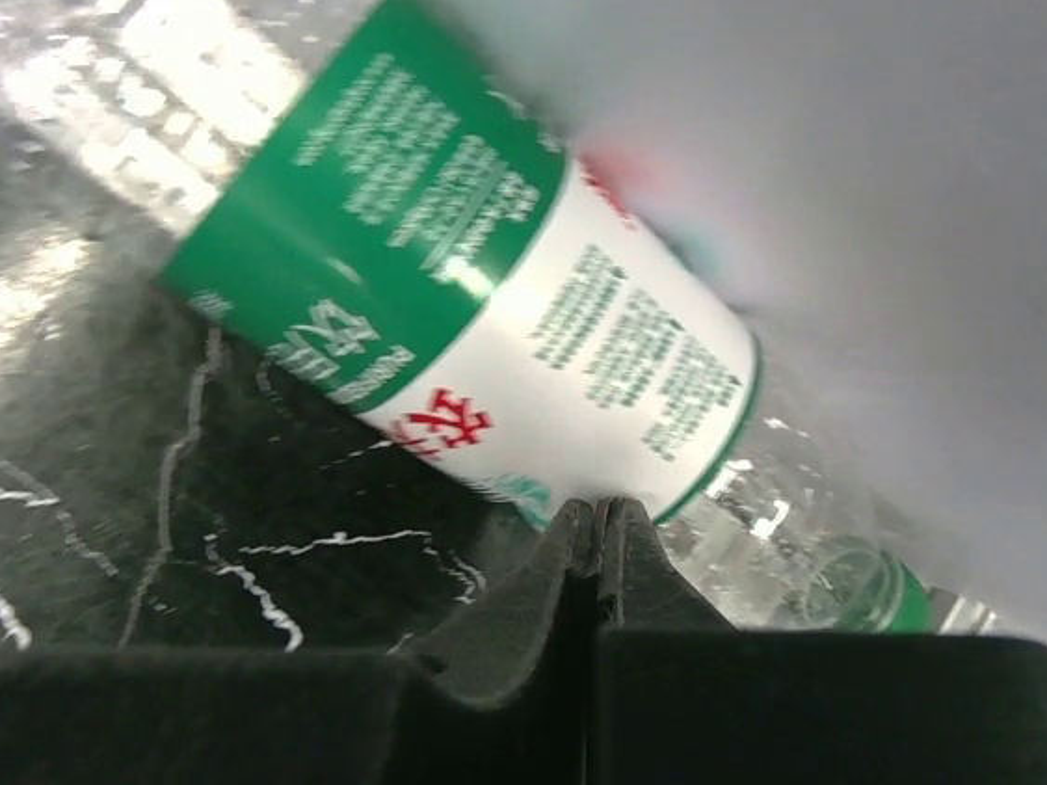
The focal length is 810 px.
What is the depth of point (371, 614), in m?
0.172
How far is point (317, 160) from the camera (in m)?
0.106
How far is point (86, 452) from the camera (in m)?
0.144
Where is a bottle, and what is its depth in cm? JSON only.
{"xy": [406, 246], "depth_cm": 11.3}
